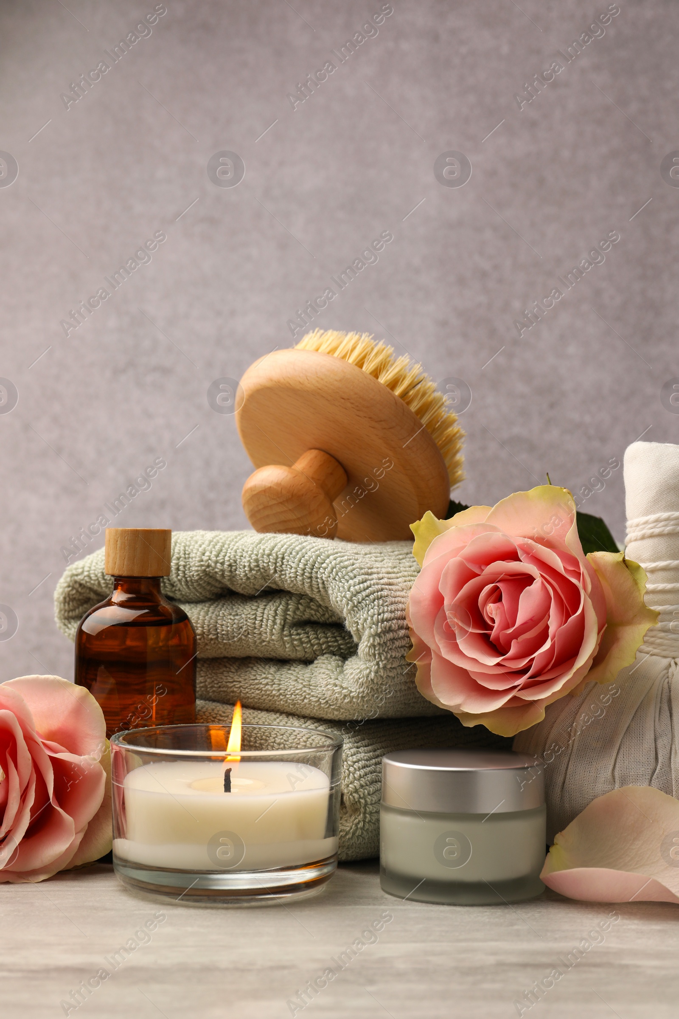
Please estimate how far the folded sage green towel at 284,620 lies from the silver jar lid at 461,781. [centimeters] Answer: 11.0 cm
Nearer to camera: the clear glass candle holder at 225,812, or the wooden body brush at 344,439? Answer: the clear glass candle holder
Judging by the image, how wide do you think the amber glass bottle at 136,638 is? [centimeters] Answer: 5.1 cm
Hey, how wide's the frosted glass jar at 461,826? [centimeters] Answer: 6.3 cm
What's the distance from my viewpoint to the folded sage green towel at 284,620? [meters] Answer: 0.576 m
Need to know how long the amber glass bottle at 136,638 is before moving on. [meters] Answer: 0.086 m
